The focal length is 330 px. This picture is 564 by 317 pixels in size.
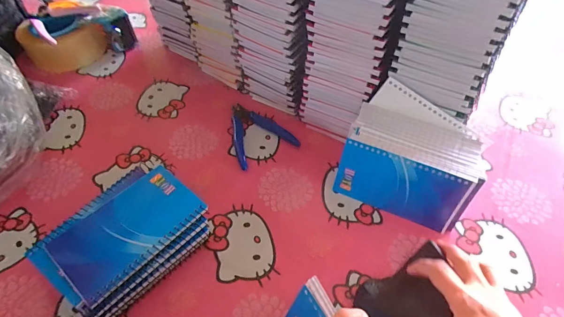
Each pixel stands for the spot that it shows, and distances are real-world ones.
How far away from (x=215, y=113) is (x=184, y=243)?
22.0cm

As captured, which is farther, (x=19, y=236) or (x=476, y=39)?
(x=19, y=236)

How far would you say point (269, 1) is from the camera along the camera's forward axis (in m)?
0.380

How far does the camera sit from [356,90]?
0.399 meters

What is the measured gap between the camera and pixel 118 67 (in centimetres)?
56.7

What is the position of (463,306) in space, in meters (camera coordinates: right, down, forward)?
(0.148, 0.121, 0.269)

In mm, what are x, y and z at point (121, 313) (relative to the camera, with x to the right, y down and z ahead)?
(-154, 148, 318)

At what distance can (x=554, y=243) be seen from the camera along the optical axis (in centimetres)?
36.8

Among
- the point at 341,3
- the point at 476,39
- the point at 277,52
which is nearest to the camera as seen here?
the point at 476,39

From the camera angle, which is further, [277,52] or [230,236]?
[277,52]

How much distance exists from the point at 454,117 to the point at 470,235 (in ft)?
0.442

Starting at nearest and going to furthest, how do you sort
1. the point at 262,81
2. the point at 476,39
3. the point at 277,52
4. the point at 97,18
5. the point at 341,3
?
the point at 476,39, the point at 341,3, the point at 277,52, the point at 262,81, the point at 97,18

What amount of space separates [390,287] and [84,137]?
1.420 ft

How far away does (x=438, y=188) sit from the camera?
348mm

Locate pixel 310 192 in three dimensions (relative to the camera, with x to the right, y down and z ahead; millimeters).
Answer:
(36, 41, 408)

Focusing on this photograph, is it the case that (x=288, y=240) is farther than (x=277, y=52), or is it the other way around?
(x=277, y=52)

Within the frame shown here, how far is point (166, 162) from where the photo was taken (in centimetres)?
43.1

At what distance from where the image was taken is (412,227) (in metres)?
0.379

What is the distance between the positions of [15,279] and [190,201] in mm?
194

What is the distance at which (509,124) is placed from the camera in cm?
48.4

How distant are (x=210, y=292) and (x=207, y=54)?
0.363 metres

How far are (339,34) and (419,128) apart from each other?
5.40 inches

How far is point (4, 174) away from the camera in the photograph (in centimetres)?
35.2
